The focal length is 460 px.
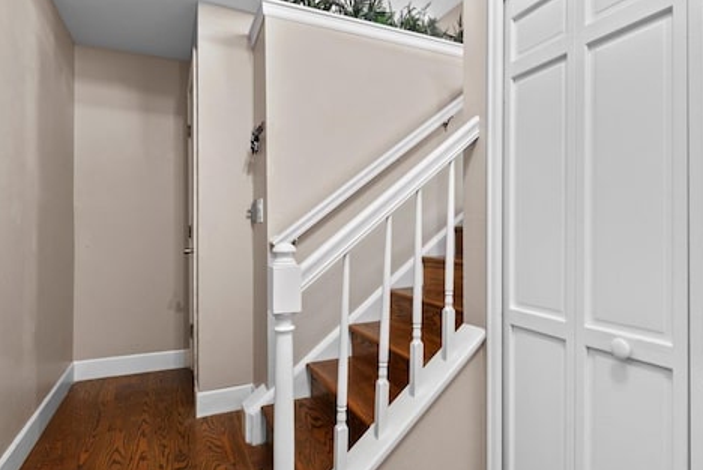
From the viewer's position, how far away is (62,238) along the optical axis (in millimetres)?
3000

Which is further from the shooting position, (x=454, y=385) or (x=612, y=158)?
(x=454, y=385)

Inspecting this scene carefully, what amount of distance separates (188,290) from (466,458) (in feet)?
8.73

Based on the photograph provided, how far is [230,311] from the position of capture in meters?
2.70

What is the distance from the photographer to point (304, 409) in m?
2.09

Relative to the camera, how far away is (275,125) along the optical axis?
2.29m

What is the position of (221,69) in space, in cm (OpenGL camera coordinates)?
(-73, 94, -269)

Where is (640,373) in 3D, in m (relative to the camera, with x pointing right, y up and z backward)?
(0.67, -0.32, -1.00)

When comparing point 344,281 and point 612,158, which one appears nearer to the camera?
point 612,158

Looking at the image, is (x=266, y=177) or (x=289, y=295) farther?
(x=266, y=177)

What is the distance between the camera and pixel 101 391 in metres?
3.11

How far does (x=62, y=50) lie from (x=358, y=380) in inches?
108

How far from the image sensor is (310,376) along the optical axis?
226 cm

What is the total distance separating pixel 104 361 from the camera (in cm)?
338

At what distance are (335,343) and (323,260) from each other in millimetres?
1190

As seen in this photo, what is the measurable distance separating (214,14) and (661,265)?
104 inches

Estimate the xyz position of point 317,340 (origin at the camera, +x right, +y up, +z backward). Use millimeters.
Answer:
(-162, -529, -2330)

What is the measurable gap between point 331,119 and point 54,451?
2.07m

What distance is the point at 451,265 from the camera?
1431mm

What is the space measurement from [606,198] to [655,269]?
0.20m

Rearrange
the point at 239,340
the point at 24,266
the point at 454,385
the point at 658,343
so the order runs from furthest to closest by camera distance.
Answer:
the point at 239,340, the point at 24,266, the point at 454,385, the point at 658,343

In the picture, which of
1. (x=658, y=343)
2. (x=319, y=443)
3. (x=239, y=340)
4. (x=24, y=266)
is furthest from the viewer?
(x=239, y=340)

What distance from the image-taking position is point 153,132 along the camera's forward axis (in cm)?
352
